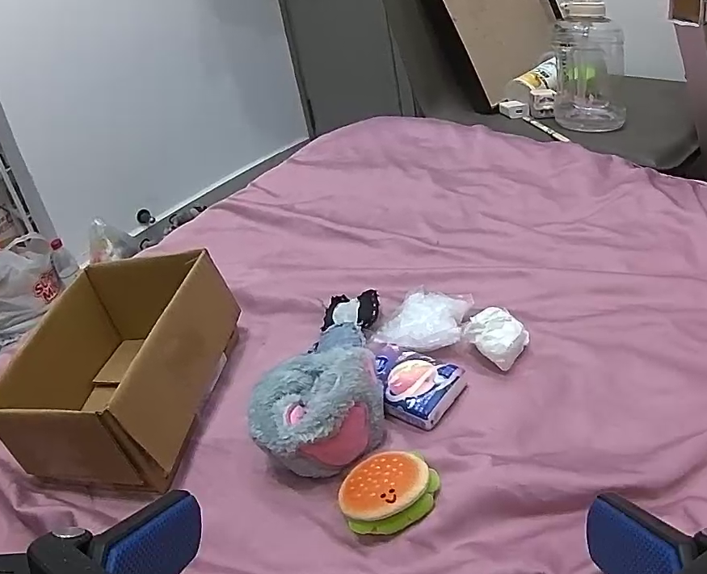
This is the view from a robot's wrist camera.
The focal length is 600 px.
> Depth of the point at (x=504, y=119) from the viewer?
About 97.8 centimetres
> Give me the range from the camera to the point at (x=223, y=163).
About 185.2 centimetres
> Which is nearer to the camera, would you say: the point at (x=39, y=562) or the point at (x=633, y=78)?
The point at (x=39, y=562)
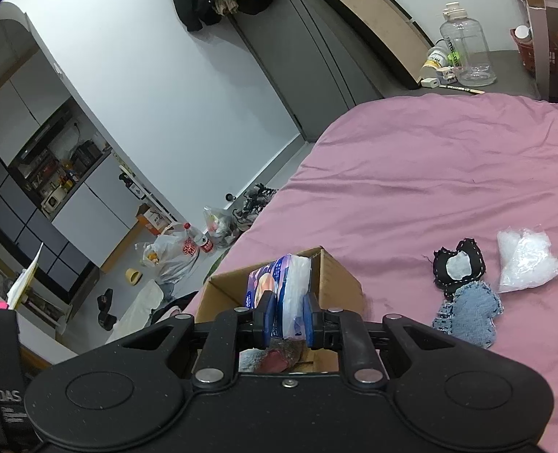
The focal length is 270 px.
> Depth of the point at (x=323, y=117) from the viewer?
About 147.1 centimetres
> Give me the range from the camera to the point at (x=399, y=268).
About 28.0 centimetres
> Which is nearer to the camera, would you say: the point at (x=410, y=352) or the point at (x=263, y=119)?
The point at (x=410, y=352)
